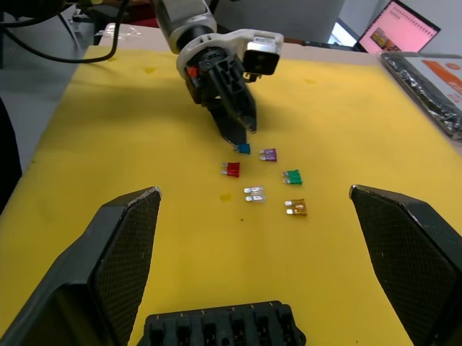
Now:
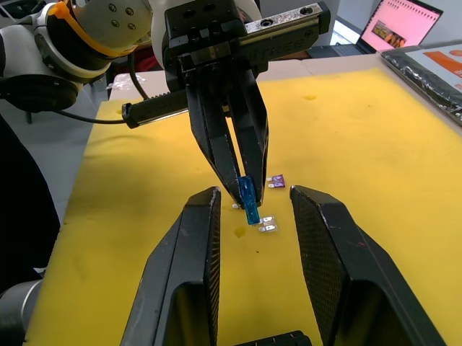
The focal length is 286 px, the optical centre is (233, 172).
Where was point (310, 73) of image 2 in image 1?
[311, 59]
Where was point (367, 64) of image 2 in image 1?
[367, 61]
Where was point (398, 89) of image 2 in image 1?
[395, 88]
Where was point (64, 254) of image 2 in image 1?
[28, 193]
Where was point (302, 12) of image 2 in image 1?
moved
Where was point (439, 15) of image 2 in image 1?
[436, 32]
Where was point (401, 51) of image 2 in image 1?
[401, 55]
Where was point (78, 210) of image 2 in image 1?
[49, 150]
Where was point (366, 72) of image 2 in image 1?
[366, 68]
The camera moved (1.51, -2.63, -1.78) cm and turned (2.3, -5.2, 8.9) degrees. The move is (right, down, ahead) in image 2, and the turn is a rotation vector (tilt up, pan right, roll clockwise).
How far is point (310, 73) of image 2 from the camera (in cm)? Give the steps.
In image 1: (311, 59)
Lens distortion: small
Corrected for the turn = (311, 59) rotated by (-2.3, 5.2, -8.9) degrees = (320, 56)
Disparity in y = 56 - 73 = -17 px
Pixels from centre = 56 - 172 = -116 px
Depth = (focal length × move down - pixels from centre × move ahead) / disparity = (286 × (-2.63) - (-116) × (-1.78)) / (-17) = (-752.18 - 206.48) / (-17) = -958.66 / (-17) = 56.4 cm
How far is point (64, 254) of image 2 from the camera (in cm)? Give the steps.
In image 1: (28, 193)
Lens distortion: small
Corrected for the turn = (28, 193) rotated by (-2.3, 5.2, -8.9) degrees = (70, 231)
Disparity in y = 231 - 254 = -23 px
Pixels from centre = 231 - 172 = 59 px
Depth = (focal length × move down - pixels from centre × move ahead) / disparity = (286 × (-2.63) - 59 × (-1.78)) / (-23) = (-752.18 - (-105.02)) / (-23) = -647.16 / (-23) = 28.1 cm
